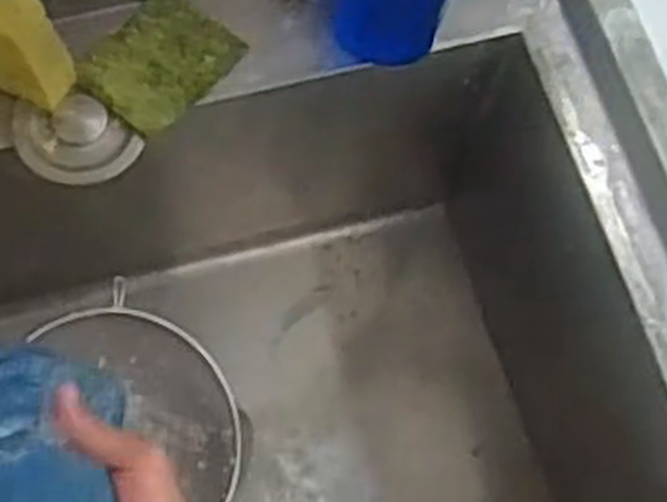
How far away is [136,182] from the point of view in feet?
3.062

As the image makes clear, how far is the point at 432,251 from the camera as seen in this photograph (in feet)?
3.386

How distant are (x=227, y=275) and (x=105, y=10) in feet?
1.018

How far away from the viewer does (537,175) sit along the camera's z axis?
959 mm

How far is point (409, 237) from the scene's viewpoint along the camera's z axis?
3.391ft

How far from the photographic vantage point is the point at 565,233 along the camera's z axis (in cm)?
94.2

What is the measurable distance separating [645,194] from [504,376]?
31.2cm

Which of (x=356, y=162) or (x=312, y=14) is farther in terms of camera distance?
(x=356, y=162)

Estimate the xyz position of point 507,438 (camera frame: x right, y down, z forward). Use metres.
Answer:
(0.150, 0.162, 0.974)

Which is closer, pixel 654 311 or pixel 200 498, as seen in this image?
pixel 654 311

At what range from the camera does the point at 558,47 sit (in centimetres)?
76.0

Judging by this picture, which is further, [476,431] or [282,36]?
[476,431]

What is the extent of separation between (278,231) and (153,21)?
314 millimetres

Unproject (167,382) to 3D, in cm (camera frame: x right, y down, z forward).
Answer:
(-14.2, 11.2, 94.1)

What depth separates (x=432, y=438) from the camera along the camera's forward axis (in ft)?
3.172

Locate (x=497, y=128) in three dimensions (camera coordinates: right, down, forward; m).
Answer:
(0.143, -0.107, 0.965)

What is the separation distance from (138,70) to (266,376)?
0.349 metres

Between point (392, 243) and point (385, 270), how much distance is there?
0.028 metres

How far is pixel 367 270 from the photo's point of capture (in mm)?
1019

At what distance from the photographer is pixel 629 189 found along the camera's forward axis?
72.6cm

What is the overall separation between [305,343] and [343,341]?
35 mm
